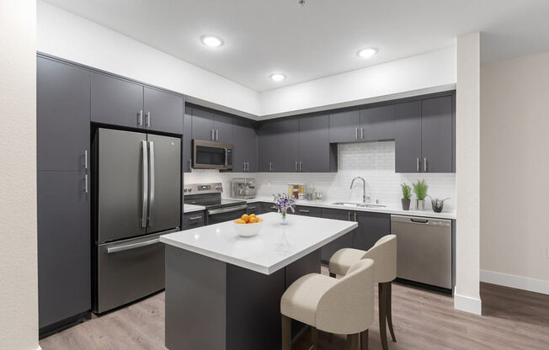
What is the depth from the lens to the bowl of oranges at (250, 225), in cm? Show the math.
Opposite edges: (234, 222), (262, 222)
True size parallel to the image plane ≈ 21.4 cm
Apparent size = 262 - 234 = 28 px
Focal length ≈ 260 px
Distance from the camera = focal length · true size / apparent size = 260 · 21.4 / 28 = 198.7 cm
